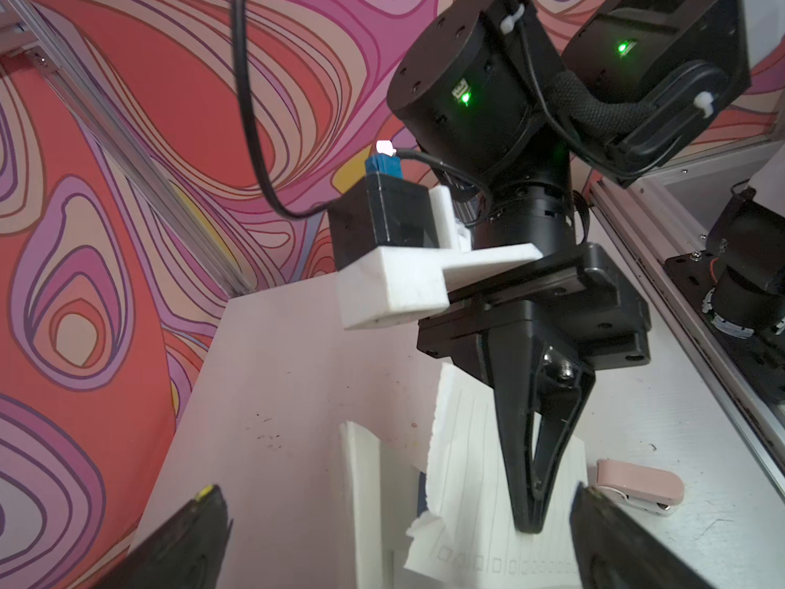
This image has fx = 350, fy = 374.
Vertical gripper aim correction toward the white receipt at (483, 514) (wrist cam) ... down
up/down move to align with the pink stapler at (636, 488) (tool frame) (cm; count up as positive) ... -18.6
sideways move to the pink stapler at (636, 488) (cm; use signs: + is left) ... -21.4
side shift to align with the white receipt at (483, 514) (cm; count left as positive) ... -3.3
